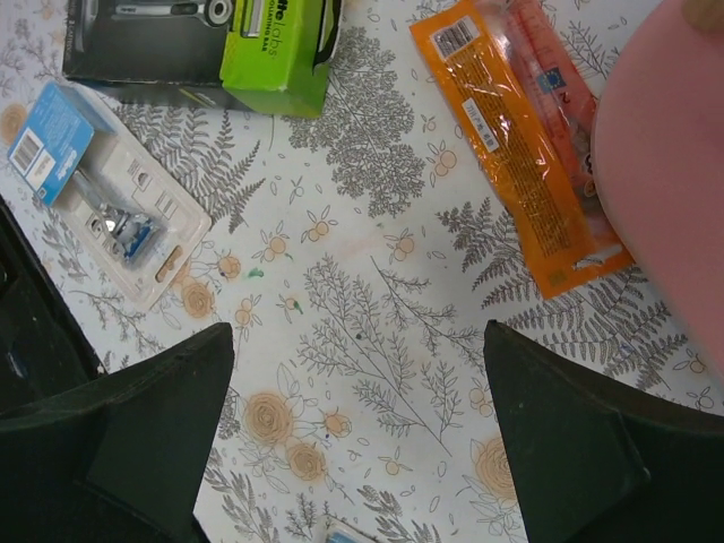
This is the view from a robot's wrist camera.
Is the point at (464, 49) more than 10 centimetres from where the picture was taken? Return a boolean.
True

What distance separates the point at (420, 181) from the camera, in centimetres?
28.6 centimetres

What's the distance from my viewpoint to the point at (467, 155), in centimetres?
27.6 centimetres

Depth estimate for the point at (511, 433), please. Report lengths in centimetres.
12.2 centimetres

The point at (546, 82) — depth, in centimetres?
24.3 centimetres

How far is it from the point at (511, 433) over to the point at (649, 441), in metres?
0.062 metres

